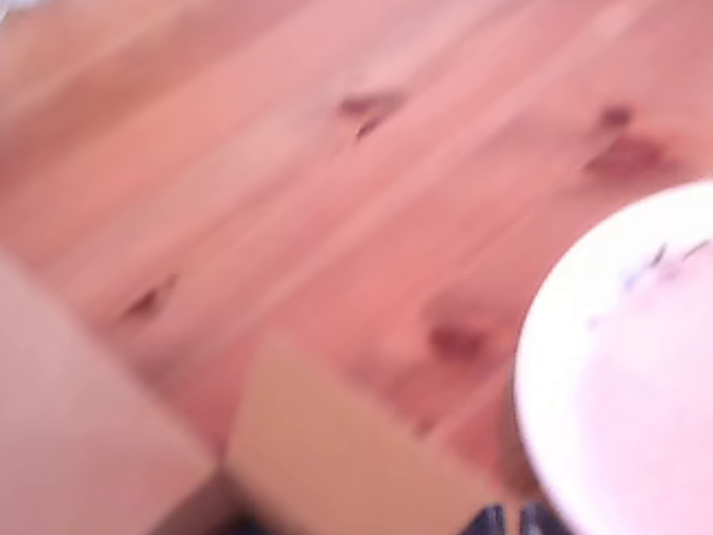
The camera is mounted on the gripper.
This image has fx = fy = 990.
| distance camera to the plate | 364 millimetres |
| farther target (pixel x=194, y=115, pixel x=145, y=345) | pixel x=194, y=115 |
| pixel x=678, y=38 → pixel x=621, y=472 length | 255 millimetres |
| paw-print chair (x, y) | not in view |
